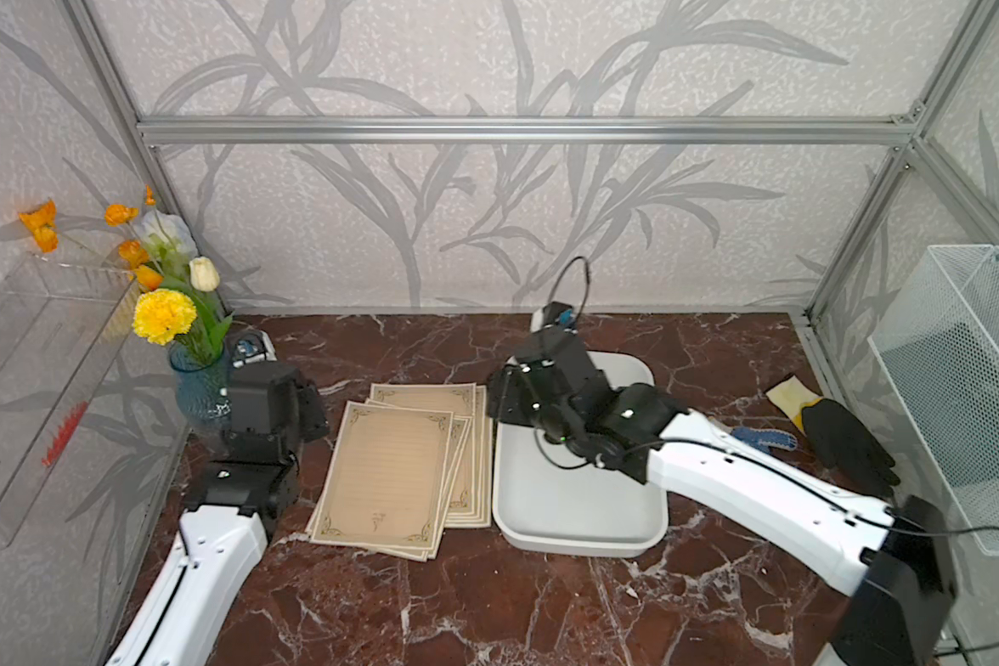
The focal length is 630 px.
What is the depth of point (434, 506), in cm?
96.0
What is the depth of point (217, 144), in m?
0.99
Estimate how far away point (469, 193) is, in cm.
107.1
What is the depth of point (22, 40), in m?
0.76
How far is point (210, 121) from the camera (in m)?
0.96
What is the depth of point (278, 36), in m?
0.88
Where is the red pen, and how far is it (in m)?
(64, 434), 0.671 m
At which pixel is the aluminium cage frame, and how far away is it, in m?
(909, 134), 0.957 m
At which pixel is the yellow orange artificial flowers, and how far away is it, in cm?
(174, 306), 78.9 cm
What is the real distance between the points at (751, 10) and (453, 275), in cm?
64.0
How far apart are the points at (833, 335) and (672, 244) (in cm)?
38.3
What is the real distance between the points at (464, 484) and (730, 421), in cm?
47.0
